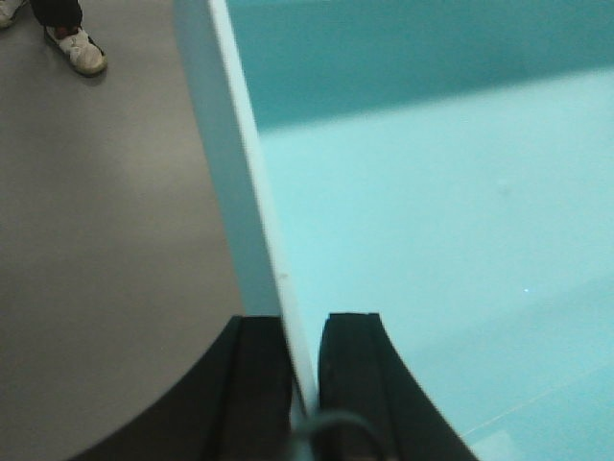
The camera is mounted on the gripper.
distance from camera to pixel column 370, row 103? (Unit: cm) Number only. 24
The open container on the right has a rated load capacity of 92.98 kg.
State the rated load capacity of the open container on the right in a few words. 92.98 kg
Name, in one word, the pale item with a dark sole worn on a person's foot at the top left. Shoe
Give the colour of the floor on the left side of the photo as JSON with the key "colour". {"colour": "grey"}
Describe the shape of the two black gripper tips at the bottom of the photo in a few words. Tapered, with flat ends
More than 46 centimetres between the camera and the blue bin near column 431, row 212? no
